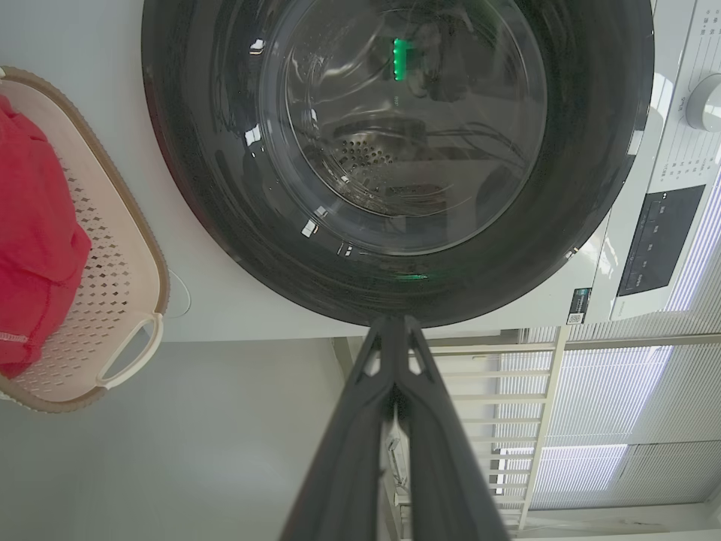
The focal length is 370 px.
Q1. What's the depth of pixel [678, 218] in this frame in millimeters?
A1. 408

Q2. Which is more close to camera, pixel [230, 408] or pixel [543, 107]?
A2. pixel [543, 107]

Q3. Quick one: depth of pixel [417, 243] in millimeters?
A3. 484

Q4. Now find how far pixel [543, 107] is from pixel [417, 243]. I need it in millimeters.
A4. 213

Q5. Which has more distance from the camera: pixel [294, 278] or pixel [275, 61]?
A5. pixel [294, 278]

